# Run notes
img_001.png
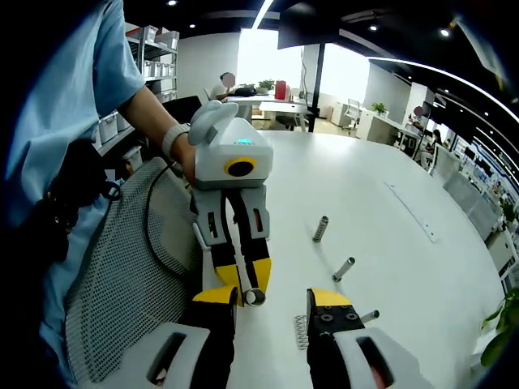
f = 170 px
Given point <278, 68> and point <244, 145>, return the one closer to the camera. point <244, 145>
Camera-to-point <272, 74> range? around 10.8 feet
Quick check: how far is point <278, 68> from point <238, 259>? around 14.9 feet
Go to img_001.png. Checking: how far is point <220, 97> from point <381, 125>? around 11.3 feet
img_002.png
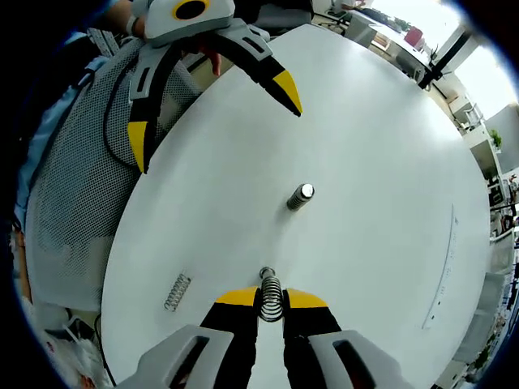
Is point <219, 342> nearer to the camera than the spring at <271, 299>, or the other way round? point <219, 342>
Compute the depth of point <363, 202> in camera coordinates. around 0.7 feet
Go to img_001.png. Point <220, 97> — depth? around 9.0 feet
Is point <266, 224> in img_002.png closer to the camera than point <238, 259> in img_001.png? yes
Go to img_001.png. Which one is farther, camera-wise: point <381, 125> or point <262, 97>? point <381, 125>
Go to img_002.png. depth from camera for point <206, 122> around 0.7 feet
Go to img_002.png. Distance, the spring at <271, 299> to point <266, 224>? around 0.3 feet
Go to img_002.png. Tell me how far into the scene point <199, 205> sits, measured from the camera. around 0.6 feet
